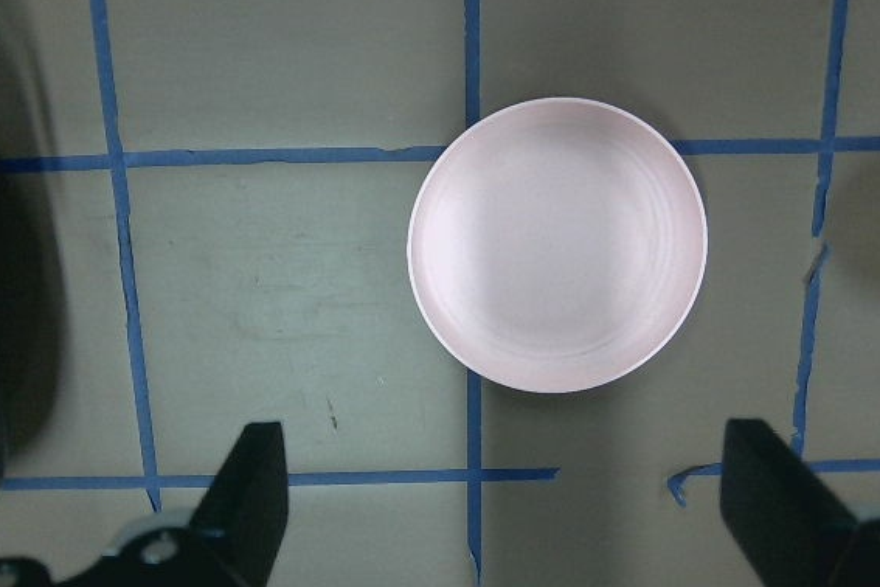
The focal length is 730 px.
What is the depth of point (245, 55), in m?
0.468
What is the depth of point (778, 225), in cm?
49.7
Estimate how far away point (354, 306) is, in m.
0.505
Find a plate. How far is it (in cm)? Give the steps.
Location: (556, 239)
Edge pixels: (450, 351), (663, 138)
Span in the image = √((663 - 450)² + (351 - 138)²) = 301 px
Real span ≈ 19.4 cm
Distance from the camera = focal length × real span / span in the image = 730 × 19.4 / 301 = 47.0 cm
